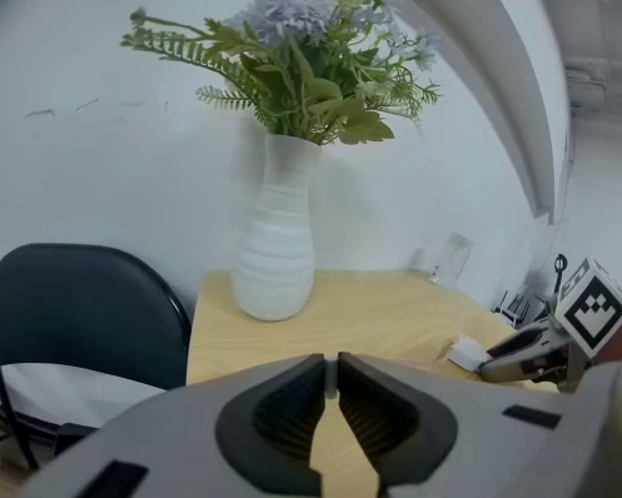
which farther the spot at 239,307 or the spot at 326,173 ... The spot at 326,173.
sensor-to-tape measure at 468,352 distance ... 181 millimetres.
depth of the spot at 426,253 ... 496 millimetres.
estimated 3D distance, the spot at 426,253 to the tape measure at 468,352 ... 363 millimetres.
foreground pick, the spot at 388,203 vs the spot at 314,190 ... The spot at 314,190.
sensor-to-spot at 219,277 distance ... 279 millimetres.
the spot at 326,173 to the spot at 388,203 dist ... 160 millimetres.
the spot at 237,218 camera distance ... 279 millimetres.
